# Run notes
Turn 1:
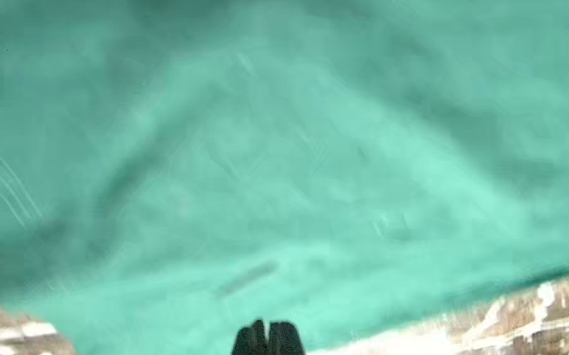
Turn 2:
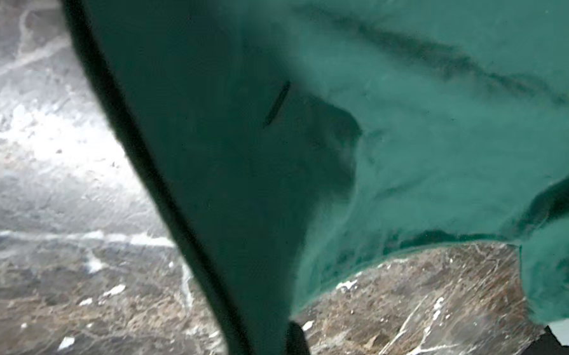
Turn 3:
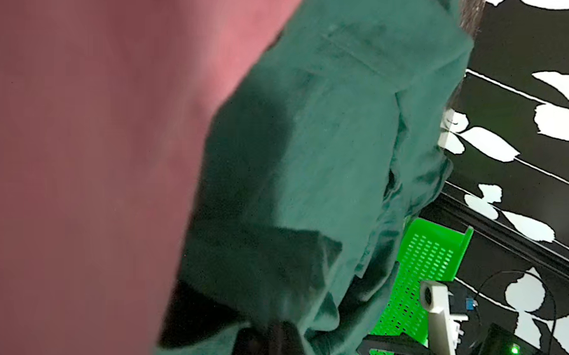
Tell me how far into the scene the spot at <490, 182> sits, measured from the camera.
87.0 cm.
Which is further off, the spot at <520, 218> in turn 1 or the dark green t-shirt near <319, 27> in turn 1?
The spot at <520, 218> in turn 1.
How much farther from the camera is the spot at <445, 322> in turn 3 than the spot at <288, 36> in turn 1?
41.5 cm.
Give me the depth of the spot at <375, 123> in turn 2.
19.7 cm.
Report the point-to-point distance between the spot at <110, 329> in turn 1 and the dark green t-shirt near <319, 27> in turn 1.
16.5 cm.
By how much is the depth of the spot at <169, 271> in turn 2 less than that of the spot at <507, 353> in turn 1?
22.1 cm.
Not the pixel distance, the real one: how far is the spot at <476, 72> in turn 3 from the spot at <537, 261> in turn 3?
53.3 cm.
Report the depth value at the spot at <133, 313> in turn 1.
19.9 cm.
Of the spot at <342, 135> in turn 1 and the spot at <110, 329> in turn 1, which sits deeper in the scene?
The spot at <110, 329> in turn 1.
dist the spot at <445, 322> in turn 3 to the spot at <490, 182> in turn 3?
42.9 cm.
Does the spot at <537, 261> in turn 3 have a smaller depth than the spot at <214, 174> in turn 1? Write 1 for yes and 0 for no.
0
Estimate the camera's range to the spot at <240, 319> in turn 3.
12.6 cm.
